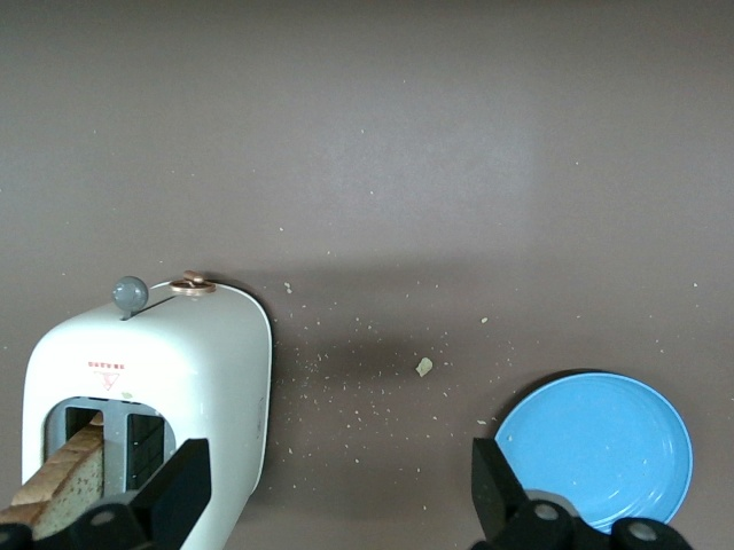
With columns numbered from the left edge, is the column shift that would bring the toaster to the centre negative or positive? positive
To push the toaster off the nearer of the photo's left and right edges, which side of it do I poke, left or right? right
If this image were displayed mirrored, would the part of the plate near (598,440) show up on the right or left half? left
